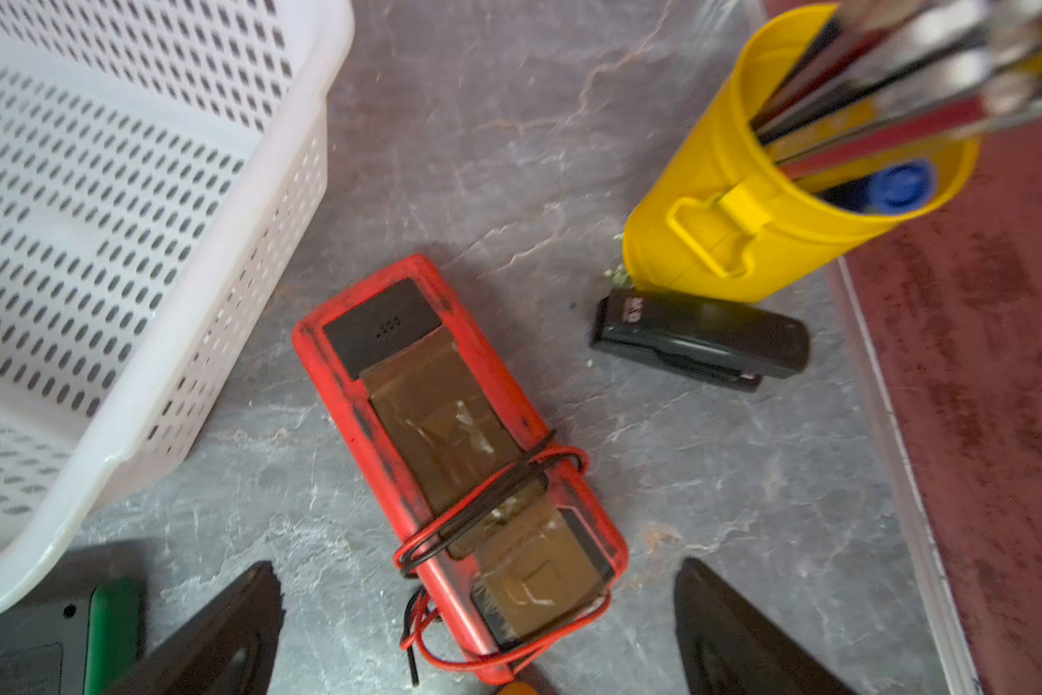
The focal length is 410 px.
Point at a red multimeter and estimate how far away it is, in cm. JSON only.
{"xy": [512, 549], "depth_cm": 18.7}
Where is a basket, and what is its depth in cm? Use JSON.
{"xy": [114, 131], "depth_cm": 27.0}
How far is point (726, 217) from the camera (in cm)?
17.4
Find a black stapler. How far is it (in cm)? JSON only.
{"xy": [721, 342], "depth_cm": 21.0}
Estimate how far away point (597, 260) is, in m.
0.265
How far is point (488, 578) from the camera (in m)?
0.184
